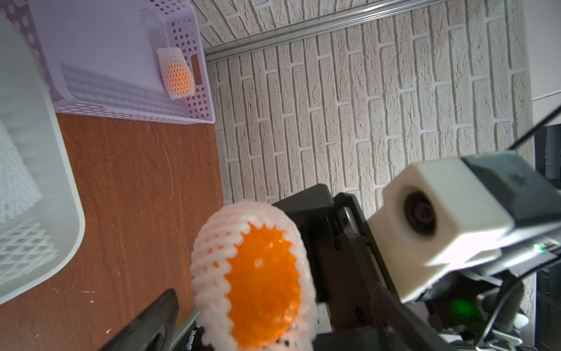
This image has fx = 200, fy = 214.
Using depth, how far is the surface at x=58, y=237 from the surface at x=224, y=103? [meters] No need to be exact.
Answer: 0.60
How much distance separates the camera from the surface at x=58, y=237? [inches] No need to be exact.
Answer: 8
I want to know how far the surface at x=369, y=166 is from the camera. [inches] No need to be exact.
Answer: 25
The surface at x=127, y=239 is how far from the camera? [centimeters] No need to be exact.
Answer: 34
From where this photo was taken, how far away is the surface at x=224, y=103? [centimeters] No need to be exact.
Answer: 72
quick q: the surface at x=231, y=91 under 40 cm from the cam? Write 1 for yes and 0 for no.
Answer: 0
